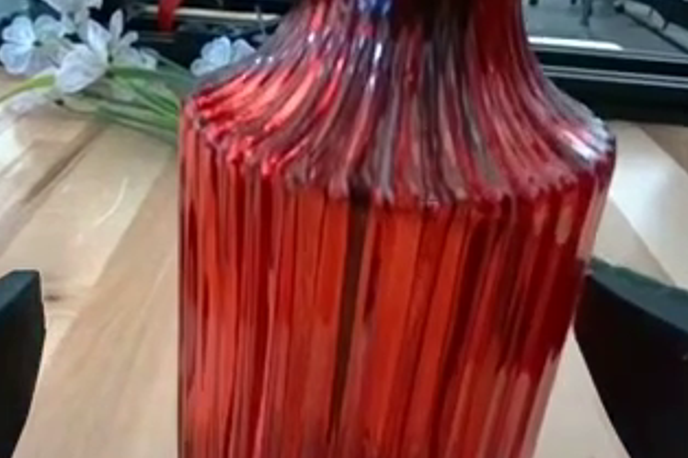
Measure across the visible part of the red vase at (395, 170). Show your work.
Physical size: about 5.1 cm
Edge pixels: (184, 169), (611, 173)
Size in the image = sqrt((611 - 184)^2 + (173 - 169)^2) = 427 px
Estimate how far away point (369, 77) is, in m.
0.080
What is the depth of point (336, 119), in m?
0.079
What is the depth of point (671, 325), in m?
0.085
